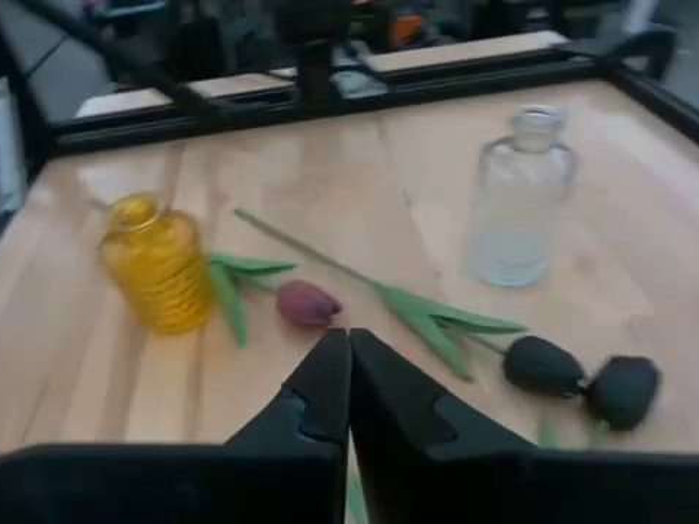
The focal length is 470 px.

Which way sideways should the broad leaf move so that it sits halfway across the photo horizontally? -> right
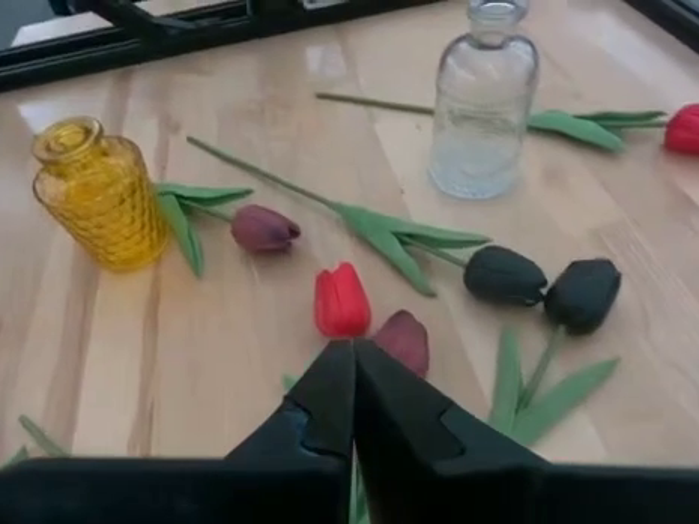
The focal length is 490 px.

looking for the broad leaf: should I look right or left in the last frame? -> right
